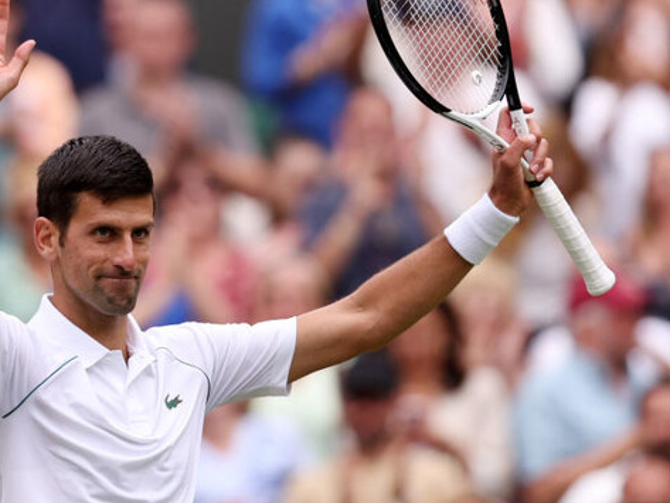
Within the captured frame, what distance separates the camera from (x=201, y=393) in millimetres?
10518

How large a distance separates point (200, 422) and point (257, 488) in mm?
7174

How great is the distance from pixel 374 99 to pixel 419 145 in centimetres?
72

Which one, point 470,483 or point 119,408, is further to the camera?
point 470,483

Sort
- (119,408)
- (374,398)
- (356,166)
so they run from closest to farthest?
(119,408)
(374,398)
(356,166)

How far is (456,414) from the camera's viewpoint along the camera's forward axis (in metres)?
19.0

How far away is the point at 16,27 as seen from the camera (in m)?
23.0

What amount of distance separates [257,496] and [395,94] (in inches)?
217

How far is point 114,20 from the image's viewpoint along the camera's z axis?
922 inches

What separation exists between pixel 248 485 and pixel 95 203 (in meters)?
7.72

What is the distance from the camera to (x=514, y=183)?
10.8 meters

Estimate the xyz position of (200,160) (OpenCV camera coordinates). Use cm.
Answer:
(-62, -42, 2179)

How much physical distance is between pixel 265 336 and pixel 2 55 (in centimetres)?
127

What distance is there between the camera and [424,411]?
18.7 m

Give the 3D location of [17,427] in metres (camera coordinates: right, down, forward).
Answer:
(-0.67, 0.37, 9.96)

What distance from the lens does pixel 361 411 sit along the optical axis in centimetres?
1729

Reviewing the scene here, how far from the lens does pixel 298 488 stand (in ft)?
55.1

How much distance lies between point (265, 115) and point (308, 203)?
2.81 meters

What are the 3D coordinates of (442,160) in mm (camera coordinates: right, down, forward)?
(506, -426, 22225)

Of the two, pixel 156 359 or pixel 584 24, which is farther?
pixel 584 24

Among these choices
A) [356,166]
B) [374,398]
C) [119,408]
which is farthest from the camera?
[356,166]

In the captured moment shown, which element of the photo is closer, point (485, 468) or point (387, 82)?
point (485, 468)

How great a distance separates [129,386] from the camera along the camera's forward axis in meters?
10.2
